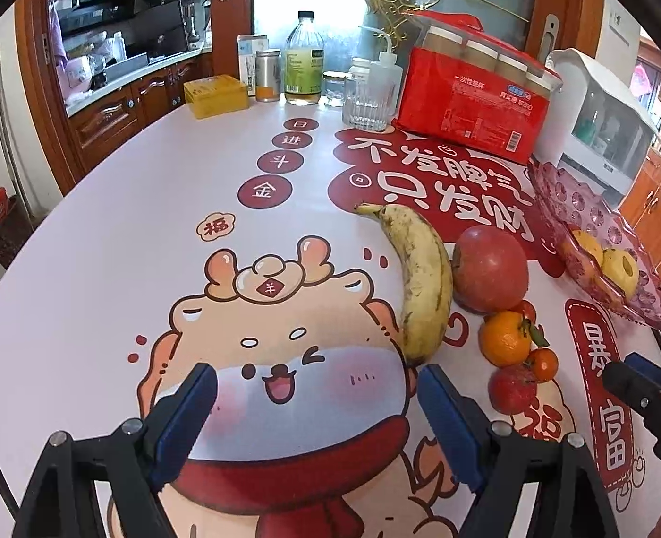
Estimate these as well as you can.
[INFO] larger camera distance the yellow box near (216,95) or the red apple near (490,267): the yellow box
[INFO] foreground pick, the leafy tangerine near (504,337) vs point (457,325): the leafy tangerine near (504,337)
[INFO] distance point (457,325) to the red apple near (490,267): 5.5 cm
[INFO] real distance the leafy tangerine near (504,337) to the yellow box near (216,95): 54.7 cm
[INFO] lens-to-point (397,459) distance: 13.8 cm
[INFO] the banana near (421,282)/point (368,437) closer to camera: point (368,437)
